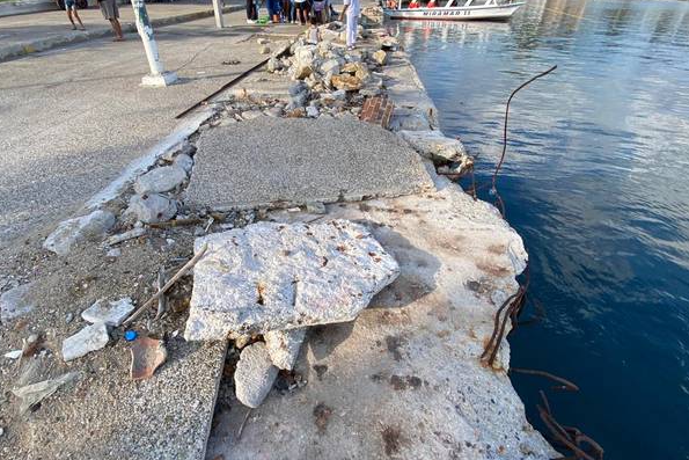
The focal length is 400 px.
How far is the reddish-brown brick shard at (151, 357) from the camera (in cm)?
190.2
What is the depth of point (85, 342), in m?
1.956
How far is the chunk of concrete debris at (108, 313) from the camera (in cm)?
212.5
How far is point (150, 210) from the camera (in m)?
2.912
